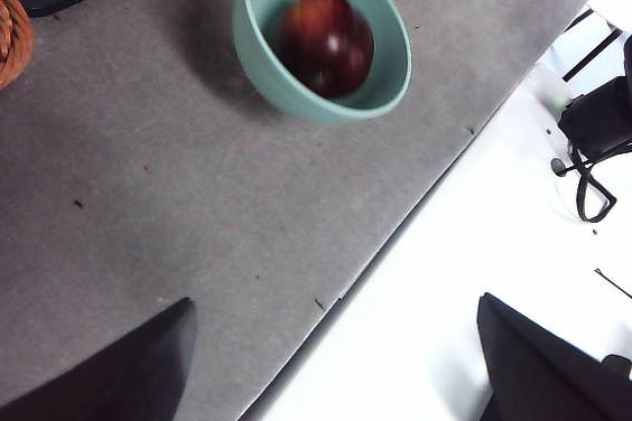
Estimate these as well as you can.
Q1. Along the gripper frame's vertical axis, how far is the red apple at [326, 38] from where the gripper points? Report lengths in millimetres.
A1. up by 47 millimetres

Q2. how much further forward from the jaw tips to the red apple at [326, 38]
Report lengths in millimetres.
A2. 226 millimetres

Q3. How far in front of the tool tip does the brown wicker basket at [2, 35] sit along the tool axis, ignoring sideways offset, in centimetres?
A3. 14 centimetres

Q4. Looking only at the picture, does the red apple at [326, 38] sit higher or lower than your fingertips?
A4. higher

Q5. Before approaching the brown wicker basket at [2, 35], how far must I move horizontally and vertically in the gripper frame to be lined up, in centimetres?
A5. left by 16 centimetres, then up by 5 centimetres

